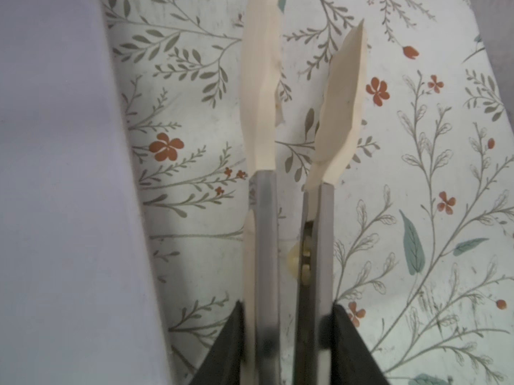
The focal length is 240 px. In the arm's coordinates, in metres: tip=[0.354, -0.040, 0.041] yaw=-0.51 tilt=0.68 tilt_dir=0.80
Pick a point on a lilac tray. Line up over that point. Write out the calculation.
Lilac tray: at (21, 158)
Spot straight below the gripper: (287, 318)
Error right in the picture ≈ -0.112 m
Error up in the picture ≈ 0.061 m
Picture right, in the arm's axes = (cos(yaw), sin(yaw)) = (cos(-0.51), sin(-0.51)) = (0.873, -0.488)
Picture up, in the arm's axes = (-sin(yaw), cos(yaw)) = (0.488, 0.873)
Move = error right × picture right + error up × picture up = -0.112 × (0.873, -0.488) + 0.061 × (0.488, 0.873) = (-0.068, 0.108) m
Target = tip + move = (0.354, -0.040) + (-0.068, 0.108) = (0.286, 0.068) m
Distance to move = √((-0.068)² + 0.108²) = 0.128 m
Already lined up (within 0.02 m)? 0.128 ≥ 0.02, so no
